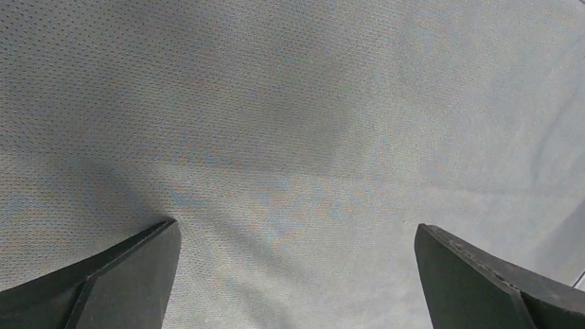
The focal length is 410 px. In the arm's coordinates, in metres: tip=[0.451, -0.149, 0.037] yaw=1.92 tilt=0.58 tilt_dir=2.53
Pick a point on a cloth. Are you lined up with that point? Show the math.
Cloth: at (299, 92)
Where the gripper would land: (271, 200)
Gap right in the image ≈ 0.013 m
Gap up in the image ≈ 0.043 m
Image right, in the arm's axes = (cos(yaw), sin(yaw)) = (cos(1.92), sin(1.92)) = (-0.342, 0.940)
Image up, in the arm's axes = (-sin(yaw), cos(yaw)) = (-0.940, -0.342)
Move = gap right · image right + gap up · image up = 0.013 · (-0.342, 0.940) + 0.043 · (-0.940, -0.342) = (-0.045, -0.002) m
Goal = tip + move = (0.451, -0.149) + (-0.045, -0.002) = (0.406, -0.151) m
Length of the move = √((-0.045)² + (-0.002)²) = 0.045 m
Lined up (within 0.02 m)? 0.045 ≥ 0.02, so no
